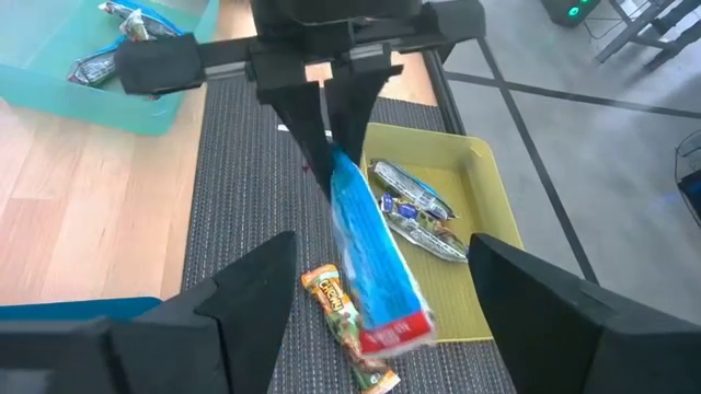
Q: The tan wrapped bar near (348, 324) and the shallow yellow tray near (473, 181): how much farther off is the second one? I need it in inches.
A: Around 5.6 inches, I think.
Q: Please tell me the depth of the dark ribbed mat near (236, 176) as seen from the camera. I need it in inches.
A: About 16.5 inches from the camera.
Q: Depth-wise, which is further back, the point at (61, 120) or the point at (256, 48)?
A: That's the point at (61, 120).
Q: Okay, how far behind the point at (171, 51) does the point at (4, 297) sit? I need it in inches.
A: It's 5.7 inches farther away.
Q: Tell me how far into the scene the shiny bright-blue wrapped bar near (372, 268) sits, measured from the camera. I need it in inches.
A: The depth is 6.1 inches.
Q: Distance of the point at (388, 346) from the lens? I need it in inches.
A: It's about 5.3 inches away.
